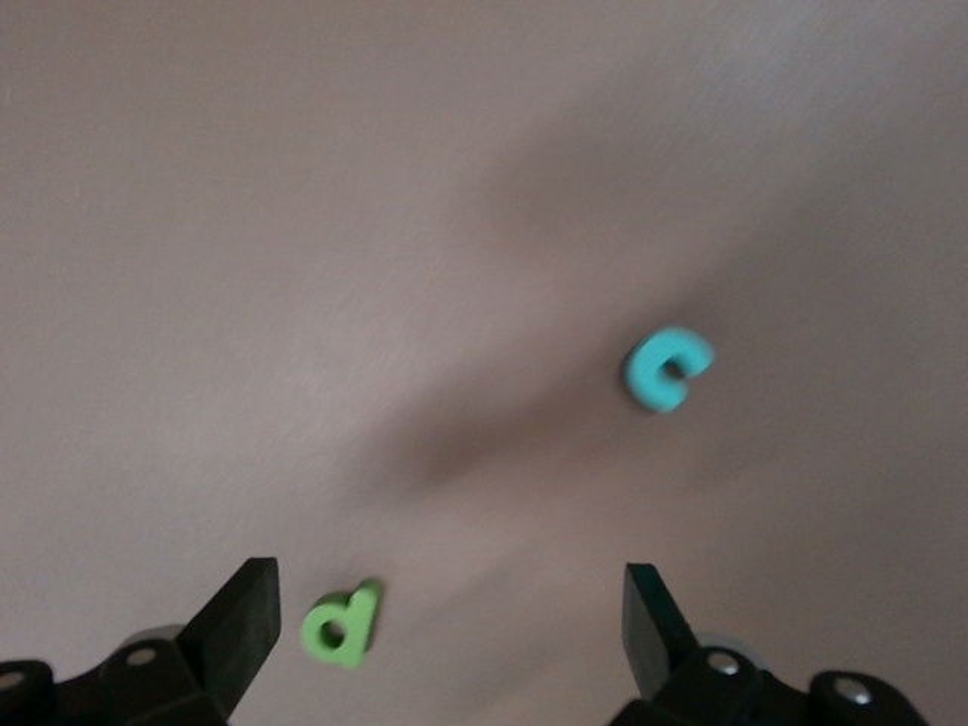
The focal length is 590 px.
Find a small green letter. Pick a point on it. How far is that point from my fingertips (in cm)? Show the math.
Where the fingertips would meet: pixel (452, 591), depth ≈ 16.4 cm
Small green letter: pixel (344, 622), depth ≈ 21.4 cm
Ahead = object depth - fingertip depth = 21.4 - 16.4 = 5.0 cm
Right of the fingertips ≈ -4.3 cm
Down from the fingertips ≈ 3.0 cm
Straight-line distance = √(ahead² + right² + down²) = √(5.0² + (-4.3)² + 3.0²) = 7.2 cm
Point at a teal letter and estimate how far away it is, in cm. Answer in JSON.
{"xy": [669, 369], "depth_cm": 19.9}
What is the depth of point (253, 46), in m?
0.192
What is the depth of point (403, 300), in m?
0.202
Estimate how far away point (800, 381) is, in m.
0.198
